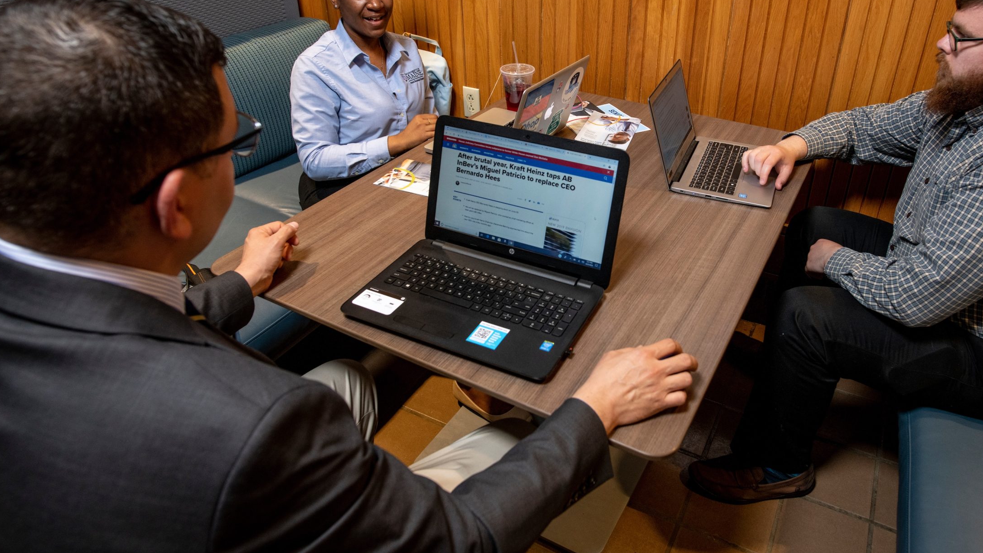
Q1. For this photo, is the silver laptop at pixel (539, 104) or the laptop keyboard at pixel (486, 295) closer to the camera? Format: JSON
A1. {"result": "laptop keyboard"}

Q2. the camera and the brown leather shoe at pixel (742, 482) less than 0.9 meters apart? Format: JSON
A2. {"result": false}

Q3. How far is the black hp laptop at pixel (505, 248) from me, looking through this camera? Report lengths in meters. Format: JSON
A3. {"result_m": 1.26}

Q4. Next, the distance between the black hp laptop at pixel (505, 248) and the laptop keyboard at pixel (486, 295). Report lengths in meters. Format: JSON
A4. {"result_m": 0.10}

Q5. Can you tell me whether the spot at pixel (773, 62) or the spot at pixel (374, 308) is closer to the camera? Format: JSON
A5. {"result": "spot at pixel (374, 308)"}

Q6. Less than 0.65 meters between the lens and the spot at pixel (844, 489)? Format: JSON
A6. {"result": false}

